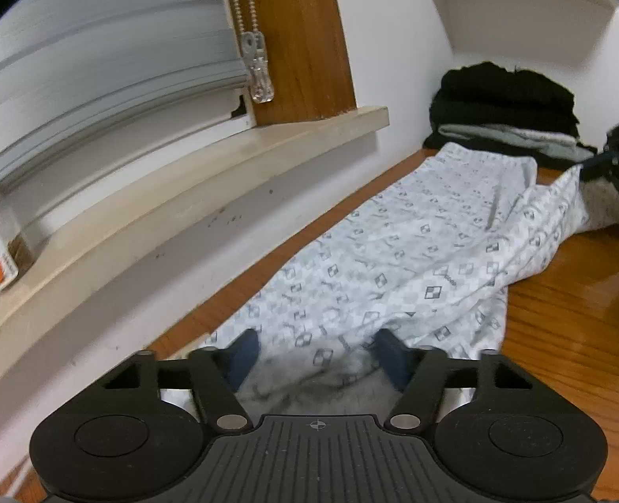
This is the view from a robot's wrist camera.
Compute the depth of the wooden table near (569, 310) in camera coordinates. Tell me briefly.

16.6 centimetres or so.

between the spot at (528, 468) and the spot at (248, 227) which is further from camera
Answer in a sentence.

The farther one is the spot at (248, 227).

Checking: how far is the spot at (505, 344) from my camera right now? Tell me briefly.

16.5 centimetres or so.

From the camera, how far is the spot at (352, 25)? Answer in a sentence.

I'd say 31.5 centimetres.

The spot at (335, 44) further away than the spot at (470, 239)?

Yes

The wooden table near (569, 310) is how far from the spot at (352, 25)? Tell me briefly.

About 41.2 centimetres.

